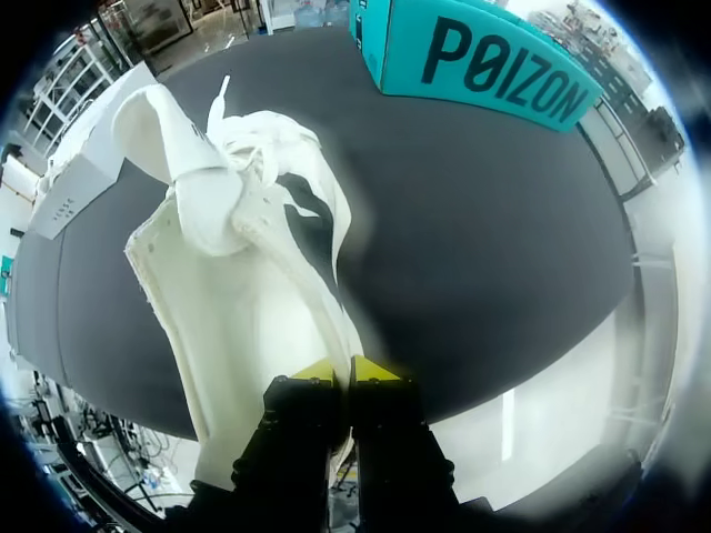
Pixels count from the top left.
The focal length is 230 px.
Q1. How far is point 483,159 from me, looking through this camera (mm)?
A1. 220 millimeters.

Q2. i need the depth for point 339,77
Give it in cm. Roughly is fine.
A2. 25 centimeters.

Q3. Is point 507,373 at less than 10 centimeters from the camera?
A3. No.

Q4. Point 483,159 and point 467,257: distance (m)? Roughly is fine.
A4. 0.13 meters.

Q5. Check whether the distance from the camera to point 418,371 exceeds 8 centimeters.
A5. Yes.

